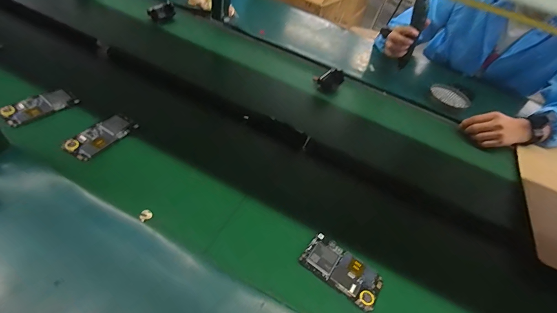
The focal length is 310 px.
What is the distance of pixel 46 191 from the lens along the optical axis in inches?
18.13

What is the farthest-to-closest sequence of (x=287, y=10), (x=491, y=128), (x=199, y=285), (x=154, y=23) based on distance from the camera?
(x=287, y=10), (x=154, y=23), (x=491, y=128), (x=199, y=285)

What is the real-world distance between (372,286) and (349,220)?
7.88 inches

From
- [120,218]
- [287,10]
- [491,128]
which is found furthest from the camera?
[287,10]

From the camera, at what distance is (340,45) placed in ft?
3.395

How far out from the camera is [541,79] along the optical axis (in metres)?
0.950

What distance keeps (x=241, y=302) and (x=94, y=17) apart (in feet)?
3.128

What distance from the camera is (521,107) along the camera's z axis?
1042mm

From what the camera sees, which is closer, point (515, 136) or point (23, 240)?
point (23, 240)

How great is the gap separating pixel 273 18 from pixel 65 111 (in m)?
0.975

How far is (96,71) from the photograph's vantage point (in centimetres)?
75.4

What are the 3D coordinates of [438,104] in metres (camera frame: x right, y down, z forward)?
(0.452, -0.146, 0.864)

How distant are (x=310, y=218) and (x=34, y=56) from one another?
777 millimetres

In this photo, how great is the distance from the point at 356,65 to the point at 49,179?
0.888 m

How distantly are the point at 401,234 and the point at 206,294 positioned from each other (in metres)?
0.411

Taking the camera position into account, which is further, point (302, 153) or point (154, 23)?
point (154, 23)

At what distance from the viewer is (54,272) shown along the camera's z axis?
402mm

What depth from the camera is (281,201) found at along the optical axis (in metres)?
0.676

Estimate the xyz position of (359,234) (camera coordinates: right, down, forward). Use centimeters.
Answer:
(17.2, 16.5, 64.9)

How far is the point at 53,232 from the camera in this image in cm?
43.1

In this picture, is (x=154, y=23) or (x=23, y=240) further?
(x=154, y=23)

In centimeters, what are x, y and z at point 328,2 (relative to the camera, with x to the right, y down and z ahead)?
(20.7, -63.8, 126.5)

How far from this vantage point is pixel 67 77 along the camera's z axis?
740mm
